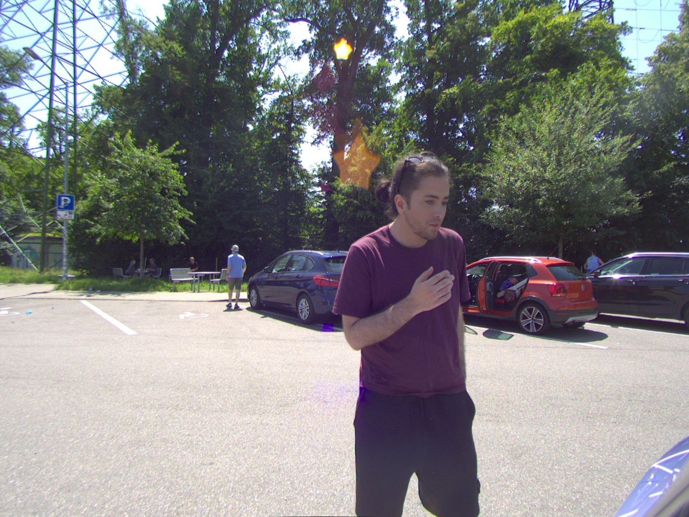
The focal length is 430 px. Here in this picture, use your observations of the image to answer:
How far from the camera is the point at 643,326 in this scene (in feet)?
30.9

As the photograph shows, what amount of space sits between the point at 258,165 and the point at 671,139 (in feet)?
74.1

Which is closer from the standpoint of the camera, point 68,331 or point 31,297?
point 68,331

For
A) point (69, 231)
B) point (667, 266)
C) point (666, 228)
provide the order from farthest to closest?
1. point (69, 231)
2. point (666, 228)
3. point (667, 266)

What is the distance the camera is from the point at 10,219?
4070cm

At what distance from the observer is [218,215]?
25003 millimetres

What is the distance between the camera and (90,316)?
963 cm

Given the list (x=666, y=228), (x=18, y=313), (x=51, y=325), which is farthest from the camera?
(x=666, y=228)

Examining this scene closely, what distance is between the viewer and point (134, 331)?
25.9ft

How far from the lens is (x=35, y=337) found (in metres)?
7.25

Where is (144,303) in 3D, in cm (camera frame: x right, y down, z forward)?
(-600, 128, 1252)

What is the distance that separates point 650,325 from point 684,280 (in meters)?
1.12

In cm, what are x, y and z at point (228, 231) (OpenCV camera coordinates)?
(-739, -168, 2679)

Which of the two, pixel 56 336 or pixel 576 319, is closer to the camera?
pixel 56 336

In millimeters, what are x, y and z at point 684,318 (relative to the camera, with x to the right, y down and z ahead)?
(6879, 1156, 9048)

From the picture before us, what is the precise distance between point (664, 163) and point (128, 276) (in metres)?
27.8

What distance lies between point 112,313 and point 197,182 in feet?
61.1

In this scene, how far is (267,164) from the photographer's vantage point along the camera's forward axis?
2733 centimetres

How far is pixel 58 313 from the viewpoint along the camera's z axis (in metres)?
10.1

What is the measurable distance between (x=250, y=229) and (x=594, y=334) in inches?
1082

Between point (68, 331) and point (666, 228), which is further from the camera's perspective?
point (666, 228)

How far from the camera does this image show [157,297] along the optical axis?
45.3ft

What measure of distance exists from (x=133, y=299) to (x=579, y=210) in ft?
53.6
